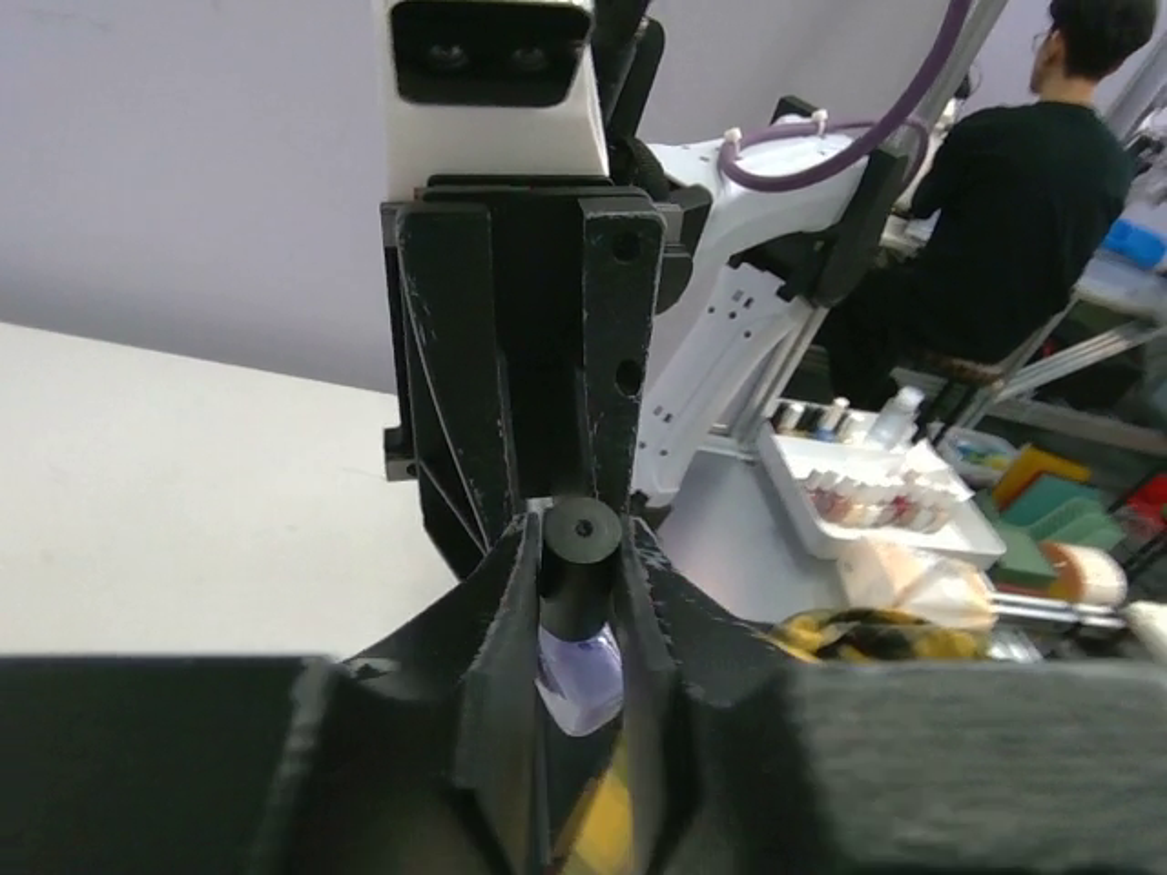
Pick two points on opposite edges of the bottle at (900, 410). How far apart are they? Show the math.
Real size ≈ 9.0 cm
Endpoints: (877, 448), (914, 389)
Apparent size = √((914 − 877)² + (448 − 389)²) = 70 px
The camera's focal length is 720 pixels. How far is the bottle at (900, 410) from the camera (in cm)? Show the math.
Distance = focal length × real size ÷ apparent size = 720 × 9.0 ÷ 70 = 92.6 cm
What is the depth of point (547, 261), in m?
0.183
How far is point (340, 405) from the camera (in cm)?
76.5
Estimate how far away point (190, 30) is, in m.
0.609
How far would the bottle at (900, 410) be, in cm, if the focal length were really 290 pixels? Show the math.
Distance = focal length × real size ÷ apparent size = 290 × 9.0 ÷ 70 = 37.3 cm
